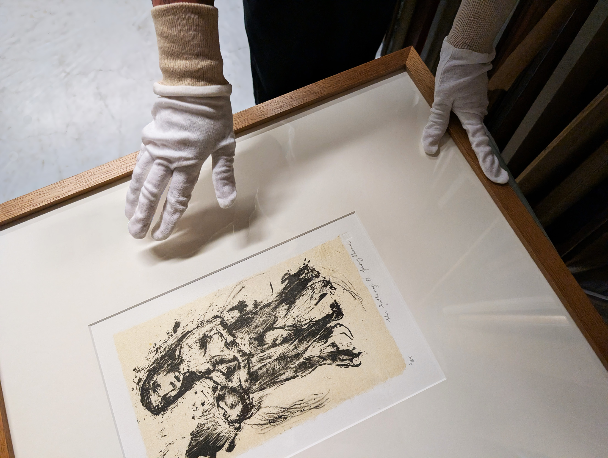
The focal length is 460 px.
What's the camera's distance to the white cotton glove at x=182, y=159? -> 49.7 cm
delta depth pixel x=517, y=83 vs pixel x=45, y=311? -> 18.7 cm
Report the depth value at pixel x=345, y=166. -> 55.9 cm
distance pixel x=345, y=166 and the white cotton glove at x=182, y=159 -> 19.2 cm
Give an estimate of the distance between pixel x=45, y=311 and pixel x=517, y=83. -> 68.9 cm
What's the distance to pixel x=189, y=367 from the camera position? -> 47.3 cm
